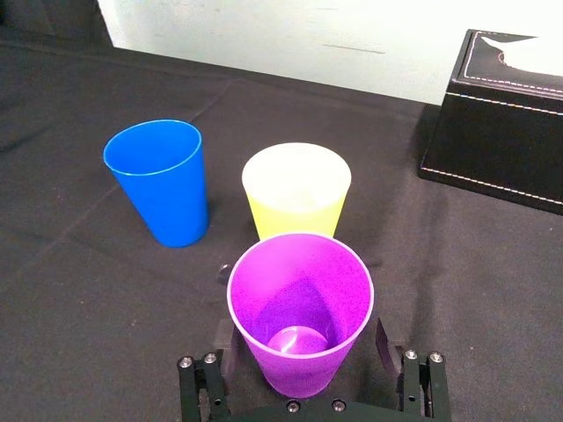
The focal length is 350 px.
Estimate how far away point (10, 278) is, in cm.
25.7
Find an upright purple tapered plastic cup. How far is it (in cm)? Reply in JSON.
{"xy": [299, 308], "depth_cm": 20.8}
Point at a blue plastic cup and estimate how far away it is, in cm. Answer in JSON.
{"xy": [161, 181], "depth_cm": 21.7}
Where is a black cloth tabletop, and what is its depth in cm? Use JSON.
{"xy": [79, 290], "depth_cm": 24.8}
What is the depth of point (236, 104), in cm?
43.2
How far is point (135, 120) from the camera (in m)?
0.411
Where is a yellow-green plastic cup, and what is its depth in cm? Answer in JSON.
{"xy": [297, 197], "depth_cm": 24.6}
